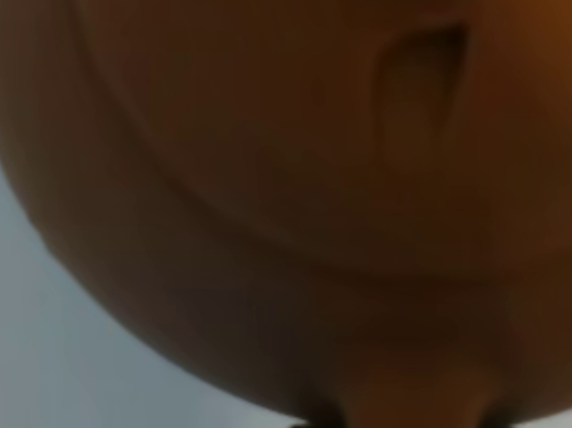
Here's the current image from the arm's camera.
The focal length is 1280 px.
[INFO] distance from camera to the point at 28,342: 22.7 cm
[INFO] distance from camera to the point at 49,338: 22.6 cm
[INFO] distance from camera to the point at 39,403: 22.8 cm
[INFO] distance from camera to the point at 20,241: 22.4 cm
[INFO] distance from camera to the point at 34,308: 22.5 cm
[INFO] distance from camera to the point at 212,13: 10.2 cm
